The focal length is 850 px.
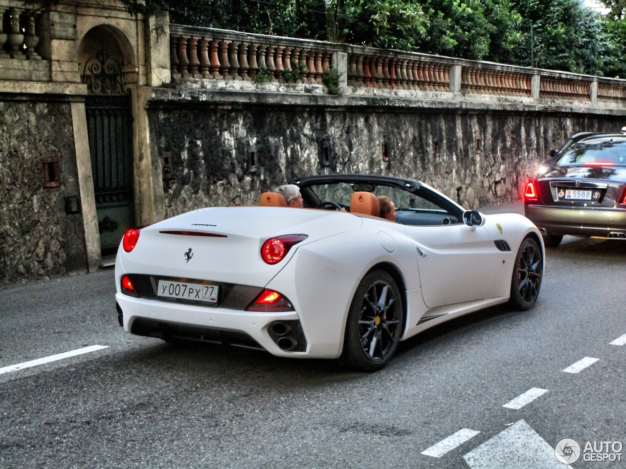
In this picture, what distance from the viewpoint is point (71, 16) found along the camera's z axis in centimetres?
1089

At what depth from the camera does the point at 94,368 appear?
5758 mm

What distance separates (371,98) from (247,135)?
354 centimetres

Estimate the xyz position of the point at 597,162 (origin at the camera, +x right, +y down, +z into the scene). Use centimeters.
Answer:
(378, -95, 1128)

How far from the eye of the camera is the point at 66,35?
35.6ft

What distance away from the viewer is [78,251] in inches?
427

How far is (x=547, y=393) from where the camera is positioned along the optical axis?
16.8 feet

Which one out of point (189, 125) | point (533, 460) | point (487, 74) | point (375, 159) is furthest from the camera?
point (487, 74)

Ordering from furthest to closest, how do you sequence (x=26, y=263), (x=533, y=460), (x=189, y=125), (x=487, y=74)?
(x=487, y=74), (x=189, y=125), (x=26, y=263), (x=533, y=460)

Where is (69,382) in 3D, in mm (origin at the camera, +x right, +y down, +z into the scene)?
(-1549, 945, 5406)

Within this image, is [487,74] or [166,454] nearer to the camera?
[166,454]

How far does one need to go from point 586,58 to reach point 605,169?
1938 cm

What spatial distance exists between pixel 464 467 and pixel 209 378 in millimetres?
2018

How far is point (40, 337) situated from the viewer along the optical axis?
22.6ft

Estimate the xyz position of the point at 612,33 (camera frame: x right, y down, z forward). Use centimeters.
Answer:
(1124, -756, 3191)

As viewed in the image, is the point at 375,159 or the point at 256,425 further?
the point at 375,159

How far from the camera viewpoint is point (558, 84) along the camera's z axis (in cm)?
2408

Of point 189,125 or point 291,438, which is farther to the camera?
point 189,125

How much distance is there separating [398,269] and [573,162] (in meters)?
6.72

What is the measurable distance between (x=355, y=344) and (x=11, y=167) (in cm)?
641

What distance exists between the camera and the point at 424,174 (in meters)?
18.0

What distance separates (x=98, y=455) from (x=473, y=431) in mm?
1915

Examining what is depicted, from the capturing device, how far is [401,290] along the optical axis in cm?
586
